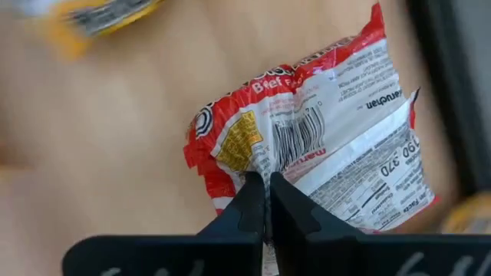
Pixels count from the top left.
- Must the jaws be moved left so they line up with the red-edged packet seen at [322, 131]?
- no
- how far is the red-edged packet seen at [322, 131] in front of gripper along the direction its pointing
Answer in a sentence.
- The forward distance from the fingertips along the gripper's axis to the red-edged packet seen at [322, 131] is 0.8 inches.
